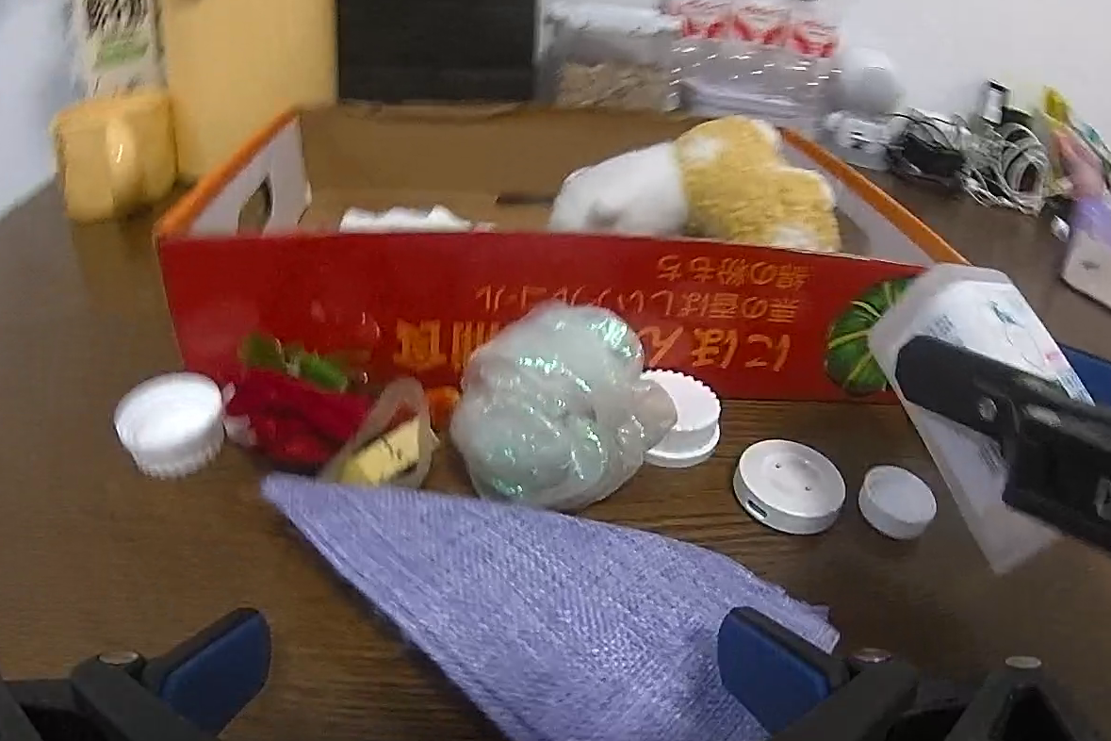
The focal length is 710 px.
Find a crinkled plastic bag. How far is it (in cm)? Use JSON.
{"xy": [547, 414], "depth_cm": 19.0}
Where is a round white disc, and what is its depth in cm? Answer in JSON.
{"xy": [788, 485], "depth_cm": 22.4}
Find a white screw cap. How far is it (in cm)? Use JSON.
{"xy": [171, 423], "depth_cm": 22.7}
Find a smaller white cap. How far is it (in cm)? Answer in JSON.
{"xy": [896, 502], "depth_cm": 21.8}
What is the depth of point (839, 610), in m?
0.195
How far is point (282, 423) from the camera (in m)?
0.205
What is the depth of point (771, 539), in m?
0.217
